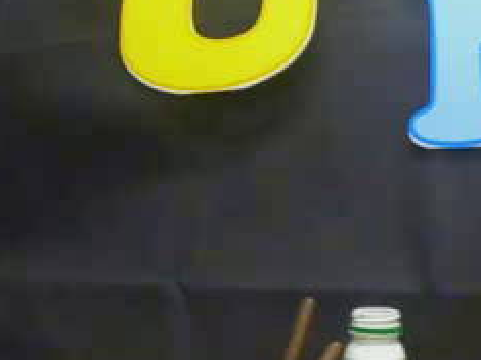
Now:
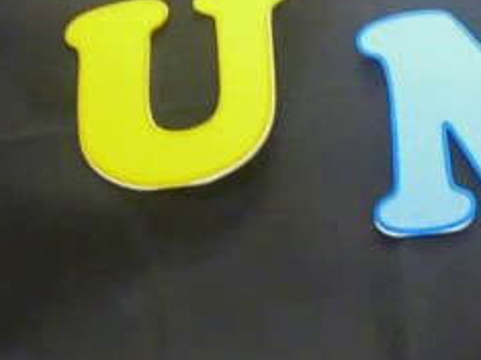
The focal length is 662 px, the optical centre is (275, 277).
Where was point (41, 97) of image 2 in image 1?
[86, 7]
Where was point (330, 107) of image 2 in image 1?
[370, 26]
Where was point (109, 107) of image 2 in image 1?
[152, 15]
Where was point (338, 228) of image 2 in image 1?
[371, 139]
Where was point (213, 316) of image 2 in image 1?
[240, 222]
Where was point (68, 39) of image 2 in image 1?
out of view
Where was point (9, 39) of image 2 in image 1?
out of view
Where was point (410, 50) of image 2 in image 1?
out of view
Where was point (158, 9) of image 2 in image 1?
out of view
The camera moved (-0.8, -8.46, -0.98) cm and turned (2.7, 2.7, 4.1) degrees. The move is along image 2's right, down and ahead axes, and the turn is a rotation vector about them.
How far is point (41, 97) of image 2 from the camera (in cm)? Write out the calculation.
Match in image 1: (86, 7)
Lens distortion: too large to triangulate
Depth by eye: about 82.6 cm
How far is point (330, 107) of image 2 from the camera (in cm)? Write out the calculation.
Match in image 1: (370, 26)
Lens distortion: too large to triangulate
Depth by eye: about 73.8 cm
